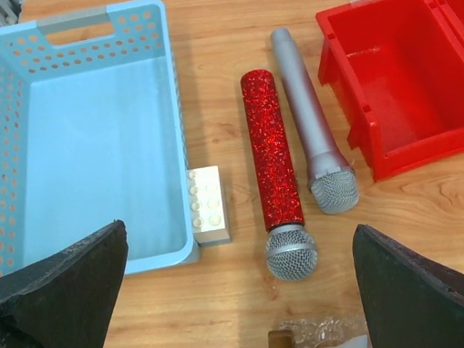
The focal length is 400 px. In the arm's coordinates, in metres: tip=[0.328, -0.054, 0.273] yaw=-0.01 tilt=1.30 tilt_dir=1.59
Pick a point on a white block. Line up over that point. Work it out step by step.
White block: at (205, 185)
Spot straight below the gripper: (266, 307)
Error right in the picture ≈ -0.054 m
Error up in the picture ≈ 0.104 m
Picture right, in the arm's axes = (cos(yaw), sin(yaw)) = (cos(-0.01), sin(-0.01)) = (1.000, -0.010)
Picture up, in the arm's axes = (-sin(yaw), cos(yaw)) = (0.010, 1.000)
Move = error right * picture right + error up * picture up = -0.054 * (1.000, -0.010) + 0.104 * (0.010, 1.000) = (-0.053, 0.105) m
New position = tip + move = (0.328, -0.054) + (-0.053, 0.105) = (0.275, 0.051) m
Length of the move = sqrt((-0.053)^2 + 0.105^2) = 0.118 m
Lined up before moving (within 0.02 m)? 0.118 >= 0.02, so no
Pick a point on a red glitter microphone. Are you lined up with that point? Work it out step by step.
Red glitter microphone: at (291, 246)
Spot straight below the gripper: (266, 307)
Error right in the picture ≈ 0.025 m
Error up in the picture ≈ 0.047 m
Picture right, in the arm's axes = (cos(yaw), sin(yaw)) = (cos(-0.01), sin(-0.01)) = (1.000, -0.010)
Picture up, in the arm's axes = (-sin(yaw), cos(yaw)) = (0.010, 1.000)
Move = error right * picture right + error up * picture up = 0.025 * (1.000, -0.010) + 0.047 * (0.010, 1.000) = (0.025, 0.047) m
New position = tip + move = (0.328, -0.054) + (0.025, 0.047) = (0.353, -0.007) m
Length of the move = sqrt(0.025^2 + 0.047^2) = 0.053 m
Lined up (within 0.02 m)? 0.053 >= 0.02, so no
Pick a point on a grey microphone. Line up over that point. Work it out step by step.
Grey microphone: at (334, 188)
Spot straight below the gripper: (266, 307)
Error right in the picture ≈ 0.068 m
Error up in the picture ≈ 0.105 m
Picture right, in the arm's axes = (cos(yaw), sin(yaw)) = (cos(-0.01), sin(-0.01)) = (1.000, -0.010)
Picture up, in the arm's axes = (-sin(yaw), cos(yaw)) = (0.010, 1.000)
Move = error right * picture right + error up * picture up = 0.068 * (1.000, -0.010) + 0.105 * (0.010, 1.000) = (0.069, 0.104) m
New position = tip + move = (0.328, -0.054) + (0.069, 0.104) = (0.397, 0.050) m
Length of the move = sqrt(0.069^2 + 0.104^2) = 0.125 m
Lined up before moving (within 0.02 m)? 0.125 >= 0.02, so no
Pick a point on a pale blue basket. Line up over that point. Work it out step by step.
Pale blue basket: at (76, 149)
Spot straight below the gripper: (266, 307)
Error right in the picture ≈ -0.223 m
Error up in the picture ≈ 0.179 m
Picture right, in the arm's axes = (cos(yaw), sin(yaw)) = (cos(-0.01), sin(-0.01)) = (1.000, -0.010)
Picture up, in the arm's axes = (-sin(yaw), cos(yaw)) = (0.010, 1.000)
Move = error right * picture right + error up * picture up = -0.223 * (1.000, -0.010) + 0.179 * (0.010, 1.000) = (-0.221, 0.181) m
New position = tip + move = (0.328, -0.054) + (-0.221, 0.181) = (0.107, 0.127) m
Length of the move = sqrt((-0.221)^2 + 0.181^2) = 0.286 m
Lined up before moving (within 0.02 m)? 0.286 >= 0.02, so no
